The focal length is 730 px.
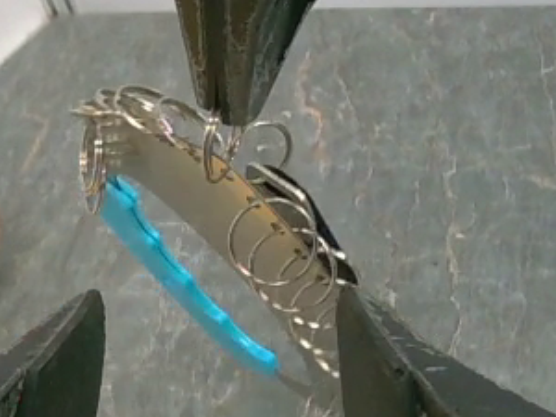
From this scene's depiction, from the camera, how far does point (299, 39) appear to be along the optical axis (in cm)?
71.2

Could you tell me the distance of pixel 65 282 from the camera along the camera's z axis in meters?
0.514

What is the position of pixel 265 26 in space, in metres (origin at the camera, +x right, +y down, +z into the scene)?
(-0.002, -0.034, 0.135)

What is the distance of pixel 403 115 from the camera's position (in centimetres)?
58.6

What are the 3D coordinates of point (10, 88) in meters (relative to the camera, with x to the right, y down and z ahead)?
(-0.288, -0.129, 0.763)

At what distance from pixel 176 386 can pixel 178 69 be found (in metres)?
0.383

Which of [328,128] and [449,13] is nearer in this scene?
[328,128]

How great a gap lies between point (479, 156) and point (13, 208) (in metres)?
0.372

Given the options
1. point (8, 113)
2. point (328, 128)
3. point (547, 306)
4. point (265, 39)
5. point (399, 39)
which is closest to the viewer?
point (265, 39)

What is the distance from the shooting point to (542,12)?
0.666m

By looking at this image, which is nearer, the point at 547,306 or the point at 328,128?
the point at 547,306

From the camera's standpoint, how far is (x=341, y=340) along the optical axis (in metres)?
0.158

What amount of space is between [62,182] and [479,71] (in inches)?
14.23

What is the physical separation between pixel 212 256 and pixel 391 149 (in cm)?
16.2

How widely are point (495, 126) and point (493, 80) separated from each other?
0.211 feet

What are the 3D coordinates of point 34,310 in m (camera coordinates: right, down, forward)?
(-0.171, 0.072, 0.498)

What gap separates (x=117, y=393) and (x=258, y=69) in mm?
328

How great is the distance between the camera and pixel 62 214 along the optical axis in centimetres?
57.5

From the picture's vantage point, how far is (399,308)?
44.0 centimetres

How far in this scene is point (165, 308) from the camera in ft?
1.561

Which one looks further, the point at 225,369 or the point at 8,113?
the point at 8,113

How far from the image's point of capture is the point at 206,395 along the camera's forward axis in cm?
41.8

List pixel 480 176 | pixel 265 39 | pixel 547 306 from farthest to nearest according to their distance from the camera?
pixel 480 176
pixel 547 306
pixel 265 39
